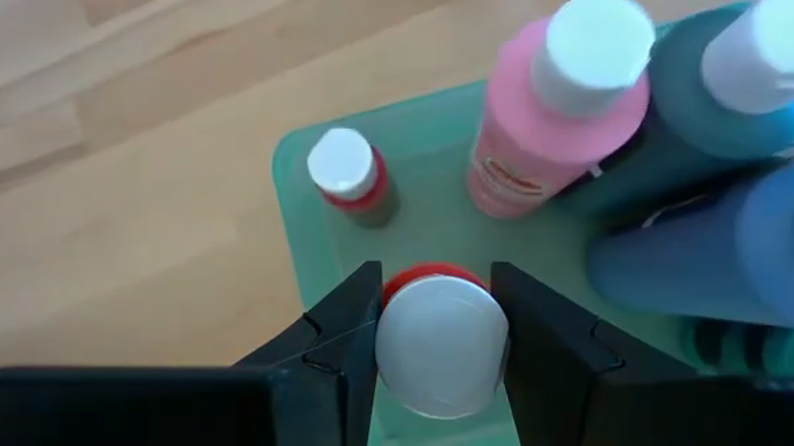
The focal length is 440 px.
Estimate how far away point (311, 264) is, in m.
0.276
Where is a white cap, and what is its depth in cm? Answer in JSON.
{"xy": [764, 56], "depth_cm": 11.0}
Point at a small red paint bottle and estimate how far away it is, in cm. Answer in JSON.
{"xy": [348, 170], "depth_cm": 17.9}
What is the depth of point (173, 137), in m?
0.300
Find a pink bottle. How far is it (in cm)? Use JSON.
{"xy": [567, 88], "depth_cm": 11.6}
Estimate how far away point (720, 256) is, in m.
0.136
